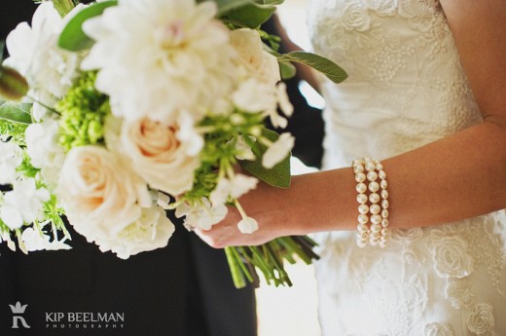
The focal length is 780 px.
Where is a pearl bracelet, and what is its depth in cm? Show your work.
Pixel: (372, 203)
Edges: (369, 158), (374, 245)
Size in the image = sqrt((374 - 369)^2 + (245 - 158)^2) = 87 px
Actual size: about 7.1 cm
Distance from the camera = focal length * actual size / size in the image = 780 * 7.1 / 87 = 63.7 cm
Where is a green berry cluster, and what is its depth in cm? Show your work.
Pixel: (83, 114)
Edges: (76, 146), (91, 72)
Size in the image = sqrt((91 - 76)^2 + (146 - 72)^2) = 76 px
Actual size: about 4.7 cm
Distance from the camera = focal length * actual size / size in the image = 780 * 4.7 / 76 = 48.2 cm
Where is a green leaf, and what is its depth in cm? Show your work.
Pixel: (316, 64)
Edges: (278, 54), (346, 76)
Size in the image = sqrt((346 - 278)^2 + (76 - 54)^2) = 71 px
Actual size: about 5.8 cm
Distance from the camera = focal length * actual size / size in the image = 780 * 5.8 / 71 = 63.7 cm
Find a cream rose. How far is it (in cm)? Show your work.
Pixel: (99, 192)
Edges: (70, 150), (124, 228)
Size in the image = sqrt((124 - 70)^2 + (228 - 150)^2) = 95 px
Actual size: about 5.8 cm
Distance from the camera = focal length * actual size / size in the image = 780 * 5.8 / 95 = 47.6 cm
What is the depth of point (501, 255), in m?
0.69
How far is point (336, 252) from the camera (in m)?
0.73
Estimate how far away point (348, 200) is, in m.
0.63
